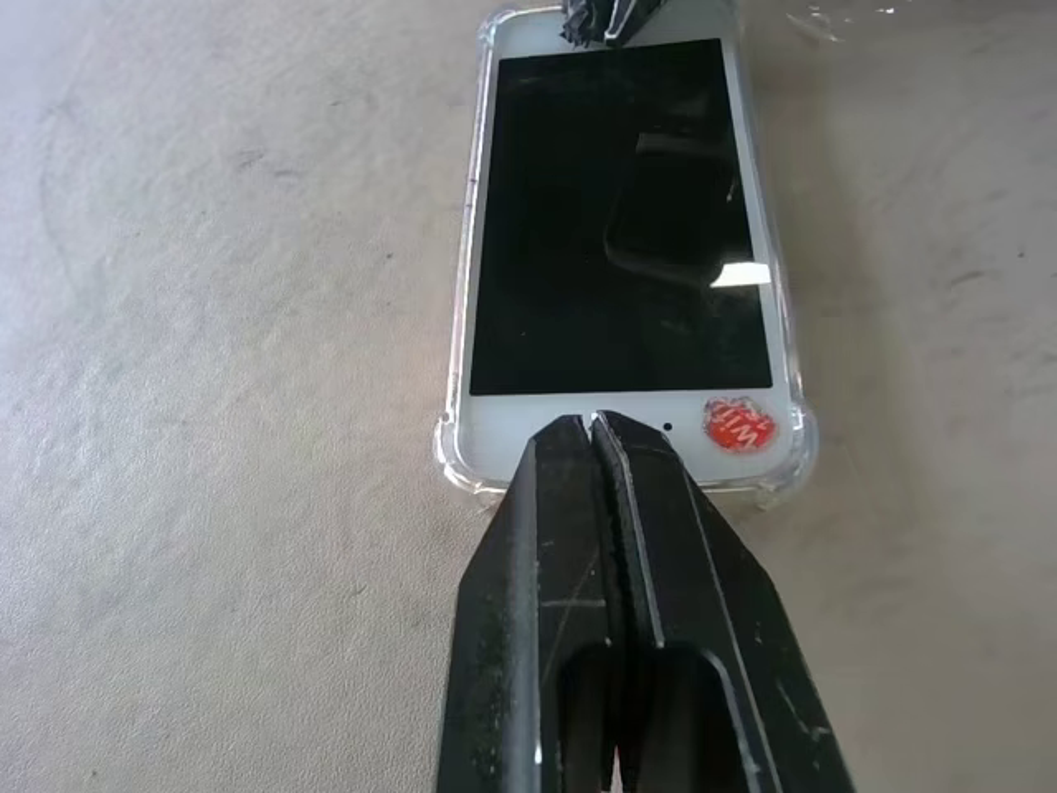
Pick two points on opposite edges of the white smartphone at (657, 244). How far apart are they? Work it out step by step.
Physical size ≈ 5.8 cm
Edge pixels: (463, 245), (775, 244)
Apparent size = sqrt((775 - 463)^2 + (245 - 244)^2) = 312 px
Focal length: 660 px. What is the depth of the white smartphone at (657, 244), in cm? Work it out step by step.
Distance = focal length * physical size / apparent size = 660 * 5.8 / 312 = 12.3 cm
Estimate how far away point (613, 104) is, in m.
0.14
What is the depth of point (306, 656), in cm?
10.2
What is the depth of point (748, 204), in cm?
12.2
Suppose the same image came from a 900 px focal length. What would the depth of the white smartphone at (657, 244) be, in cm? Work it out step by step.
Distance = focal length * physical size / apparent size = 900 * 5.8 / 312 = 16.7 cm
